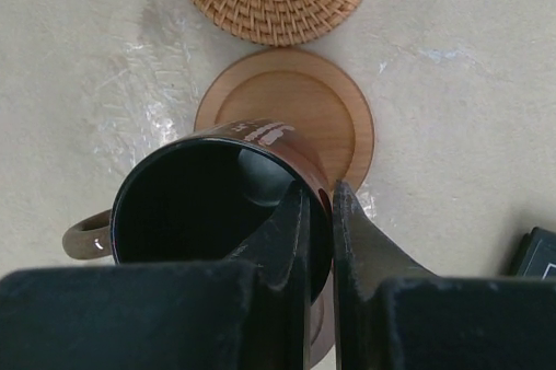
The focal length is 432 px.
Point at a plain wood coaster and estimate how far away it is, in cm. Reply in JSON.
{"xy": [298, 103], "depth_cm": 21.2}
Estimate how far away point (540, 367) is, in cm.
2.9
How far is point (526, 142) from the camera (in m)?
0.23
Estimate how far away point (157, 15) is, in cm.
20.8
